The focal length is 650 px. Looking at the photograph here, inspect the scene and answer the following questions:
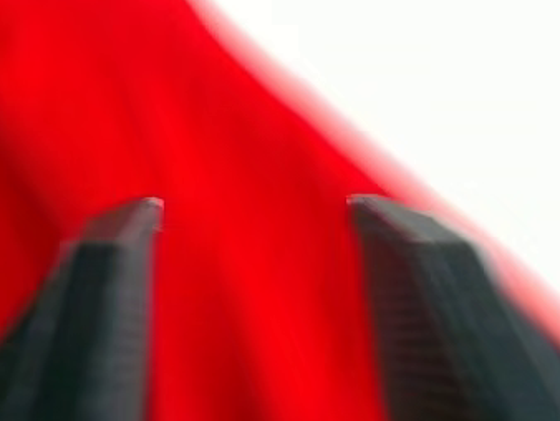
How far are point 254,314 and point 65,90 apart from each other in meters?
0.112

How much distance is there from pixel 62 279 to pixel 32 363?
12mm

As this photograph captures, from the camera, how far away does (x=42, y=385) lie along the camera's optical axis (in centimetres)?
6.0

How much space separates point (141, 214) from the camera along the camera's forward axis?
9.3 cm

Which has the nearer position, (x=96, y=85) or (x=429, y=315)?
(x=429, y=315)

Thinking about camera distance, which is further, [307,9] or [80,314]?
[307,9]

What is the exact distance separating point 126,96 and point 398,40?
0.099 m

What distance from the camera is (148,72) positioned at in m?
0.217

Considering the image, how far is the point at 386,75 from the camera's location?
224 millimetres

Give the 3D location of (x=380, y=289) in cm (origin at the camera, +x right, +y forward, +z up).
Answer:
(1.3, 9.0, -1.0)

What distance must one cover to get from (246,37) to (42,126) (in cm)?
8.0

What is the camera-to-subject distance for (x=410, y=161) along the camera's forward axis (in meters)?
0.200

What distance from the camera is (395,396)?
8.4cm

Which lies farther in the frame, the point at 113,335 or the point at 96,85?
the point at 96,85

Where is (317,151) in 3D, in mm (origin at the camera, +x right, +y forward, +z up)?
(11, 199, 18)

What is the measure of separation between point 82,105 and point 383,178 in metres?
0.101

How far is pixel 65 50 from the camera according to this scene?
226 mm

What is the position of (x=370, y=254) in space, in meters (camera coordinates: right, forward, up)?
(0.013, 0.094, -0.006)

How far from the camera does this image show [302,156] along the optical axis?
0.640 ft

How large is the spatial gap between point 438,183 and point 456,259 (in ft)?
0.409

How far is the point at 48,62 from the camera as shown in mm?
222
